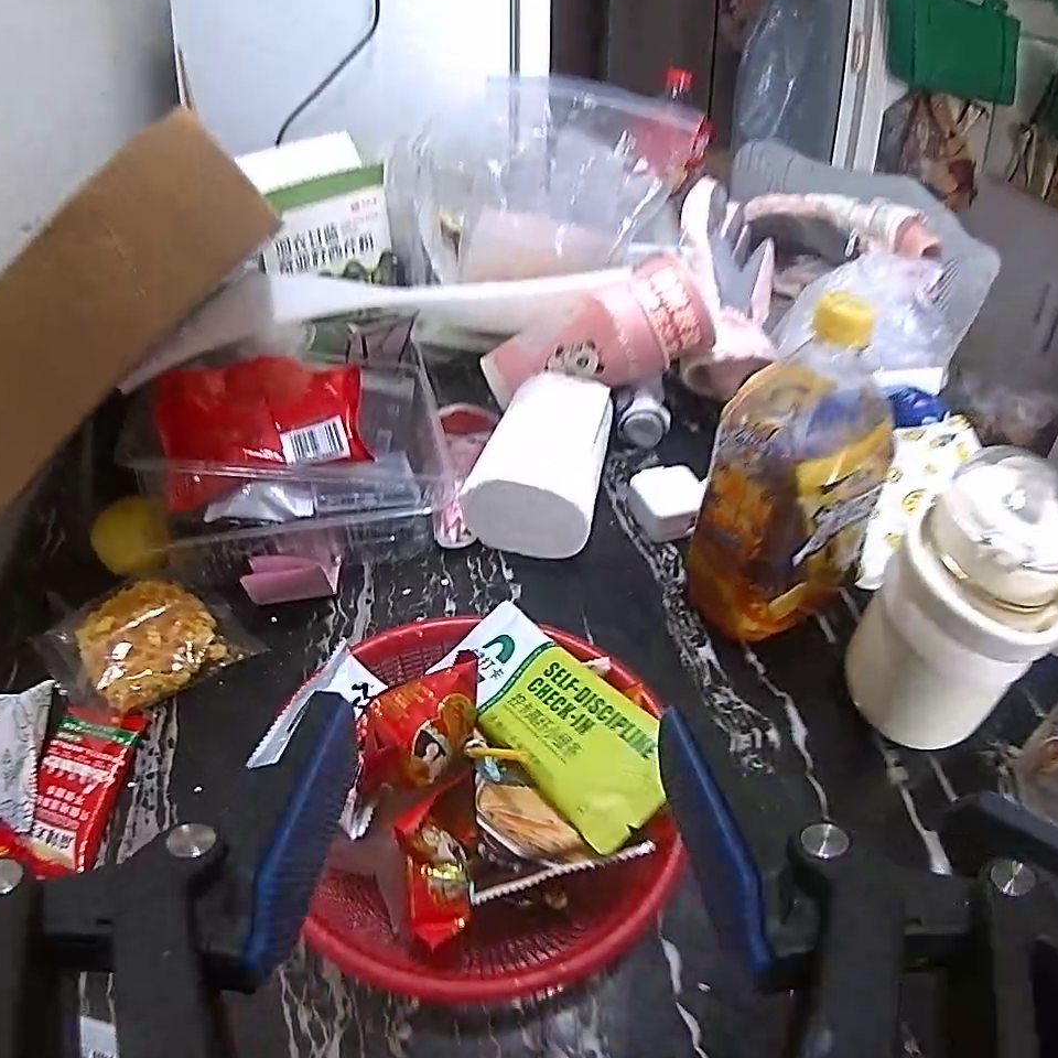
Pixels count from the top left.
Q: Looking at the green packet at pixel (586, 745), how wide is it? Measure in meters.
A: about 0.045 meters
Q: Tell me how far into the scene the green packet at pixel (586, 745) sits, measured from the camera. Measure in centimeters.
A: about 24.6 centimeters
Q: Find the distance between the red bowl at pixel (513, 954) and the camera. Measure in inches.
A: about 9.1 inches
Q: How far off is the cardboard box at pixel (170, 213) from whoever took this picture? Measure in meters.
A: about 0.270 meters
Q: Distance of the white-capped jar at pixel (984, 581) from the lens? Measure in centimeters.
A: about 23.9 centimeters
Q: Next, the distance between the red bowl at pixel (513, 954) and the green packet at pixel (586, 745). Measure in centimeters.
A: about 9.2 centimeters
